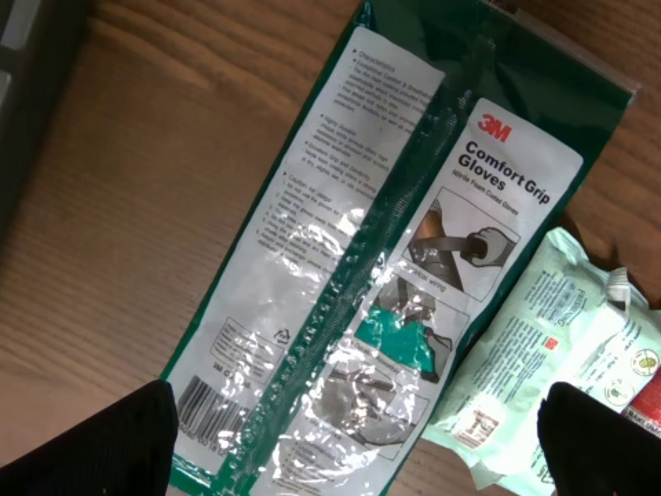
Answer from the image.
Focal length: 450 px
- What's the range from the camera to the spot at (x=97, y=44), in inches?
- 9.3 in
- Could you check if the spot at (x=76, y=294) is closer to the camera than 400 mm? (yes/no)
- yes
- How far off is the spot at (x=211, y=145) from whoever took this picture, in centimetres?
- 23.7 cm
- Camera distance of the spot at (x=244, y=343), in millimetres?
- 234 mm
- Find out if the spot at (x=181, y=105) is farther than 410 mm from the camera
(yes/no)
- no
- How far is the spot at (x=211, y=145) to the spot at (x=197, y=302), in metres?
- 0.085 m
